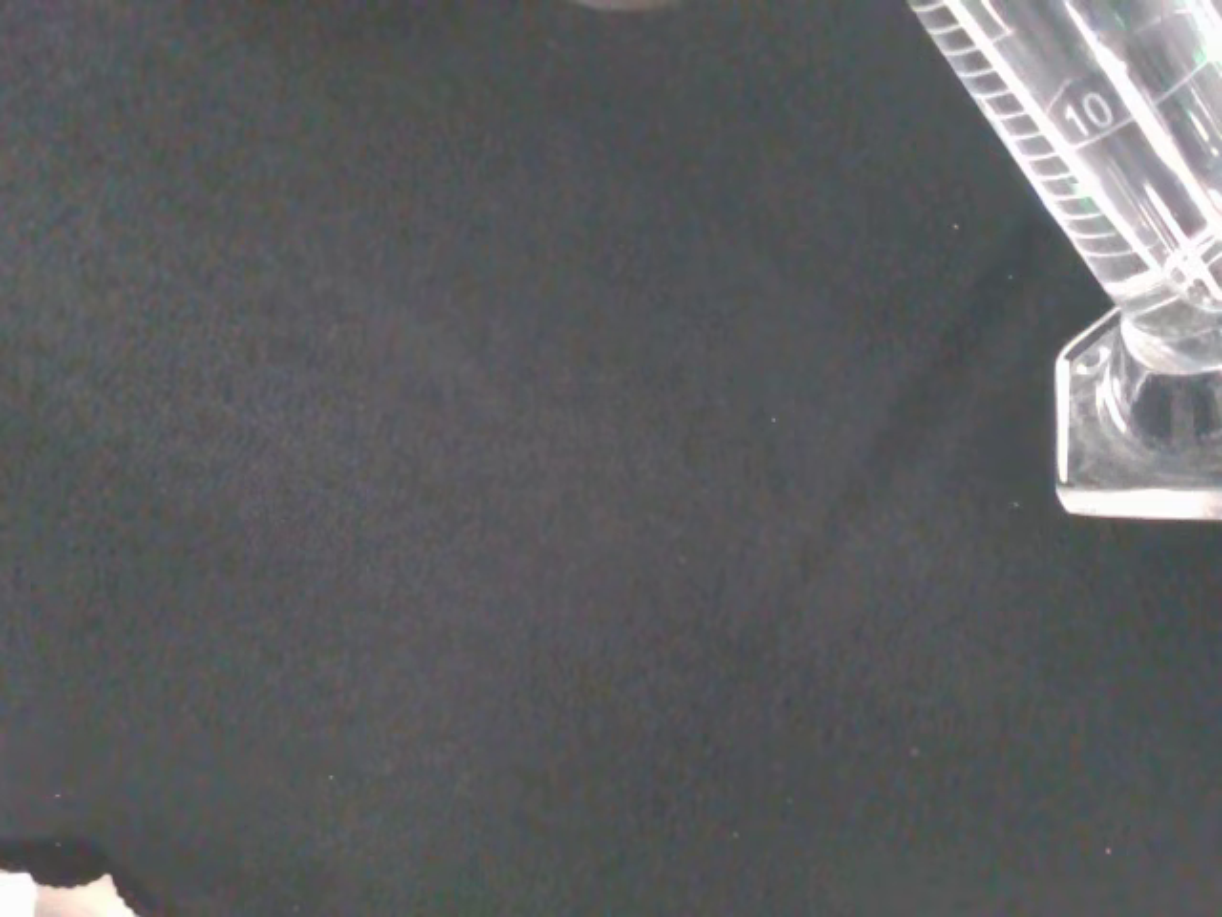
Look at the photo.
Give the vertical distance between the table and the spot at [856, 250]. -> 0.000 meters.
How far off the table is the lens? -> 0.282 meters.
